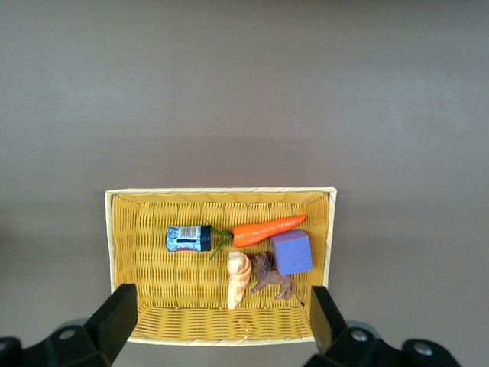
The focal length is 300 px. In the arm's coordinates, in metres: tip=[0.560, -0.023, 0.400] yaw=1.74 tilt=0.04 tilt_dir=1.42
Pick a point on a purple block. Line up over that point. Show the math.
Purple block: at (291, 245)
Going straight down, the gripper lands at: (229, 193)
Offset right in the image ≈ 0.105 m
Offset up in the image ≈ -0.091 m
Image right, in the arm's axes = (cos(yaw), sin(yaw)) = (cos(1.74), sin(1.74)) = (-0.168, 0.986)
Image up, in the arm's axes = (-sin(yaw), cos(yaw)) = (-0.986, -0.168)
Move = offset right × image right + offset up × image up = 0.105 × (-0.168, 0.986) + (-0.091) × (-0.986, -0.168) = (0.072, 0.119) m
Target = tip + move = (0.560, -0.023) + (0.072, 0.119) = (0.632, 0.096) m
Length of the move = √(0.072² + 0.119²) = 0.139 m
Lined up to begin with (within 0.02 m)? 0.139 ≥ 0.02, so no
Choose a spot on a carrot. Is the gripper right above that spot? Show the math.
Carrot: at (245, 235)
Going straight down, the gripper lands at: (229, 193)
Offset right in the image ≈ 0.027 m
Offset up in the image ≈ -0.080 m
Image right, in the arm's axes = (cos(yaw), sin(yaw)) = (cos(1.74), sin(1.74)) = (-0.168, 0.986)
Image up, in the arm's axes = (-sin(yaw), cos(yaw)) = (-0.986, -0.168)
Move = offset right × image right + offset up × image up = 0.027 × (-0.168, 0.986) + (-0.080) × (-0.986, -0.168) = (0.074, 0.040) m
Target = tip + move = (0.560, -0.023) + (0.074, 0.040) = (0.634, 0.017) m
Length of the move = √(0.074² + 0.040²) = 0.084 m
Lined up (within 0.02 m)? 0.084 ≥ 0.02, so no
